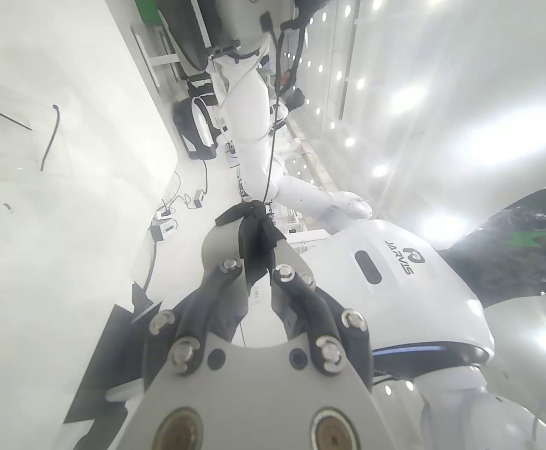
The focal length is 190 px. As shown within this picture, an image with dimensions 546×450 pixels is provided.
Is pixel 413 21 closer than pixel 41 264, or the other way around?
pixel 41 264

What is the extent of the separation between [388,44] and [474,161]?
3057 millimetres

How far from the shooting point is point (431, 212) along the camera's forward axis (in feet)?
12.630

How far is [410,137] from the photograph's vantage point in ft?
12.944

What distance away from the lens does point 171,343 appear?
6.7 cm

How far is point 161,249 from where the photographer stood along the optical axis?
1.643 meters

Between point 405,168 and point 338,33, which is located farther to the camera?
point 338,33

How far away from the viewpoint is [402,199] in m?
4.431

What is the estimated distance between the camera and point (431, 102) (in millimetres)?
3468

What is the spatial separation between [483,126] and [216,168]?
14.277 ft

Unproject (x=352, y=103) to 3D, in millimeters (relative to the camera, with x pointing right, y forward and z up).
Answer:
(2503, 5294, 3348)

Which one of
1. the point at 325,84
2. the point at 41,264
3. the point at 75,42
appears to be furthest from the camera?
the point at 325,84

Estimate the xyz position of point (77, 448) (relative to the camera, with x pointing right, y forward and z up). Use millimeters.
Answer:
(-532, 546, -648)

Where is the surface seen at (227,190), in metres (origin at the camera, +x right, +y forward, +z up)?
(-0.804, 4.298, 0.746)

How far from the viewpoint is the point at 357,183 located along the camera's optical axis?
573.8 centimetres

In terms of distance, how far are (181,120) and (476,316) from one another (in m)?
2.676

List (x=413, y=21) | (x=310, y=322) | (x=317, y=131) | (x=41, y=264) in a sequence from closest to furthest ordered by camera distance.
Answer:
(x=310, y=322)
(x=41, y=264)
(x=413, y=21)
(x=317, y=131)

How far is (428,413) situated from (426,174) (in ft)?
15.666

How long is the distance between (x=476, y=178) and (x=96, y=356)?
4.823m

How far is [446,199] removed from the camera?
11.623ft

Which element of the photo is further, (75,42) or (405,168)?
(405,168)

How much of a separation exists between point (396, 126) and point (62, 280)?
556.6 centimetres

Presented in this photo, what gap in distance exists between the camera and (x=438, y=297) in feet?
0.996
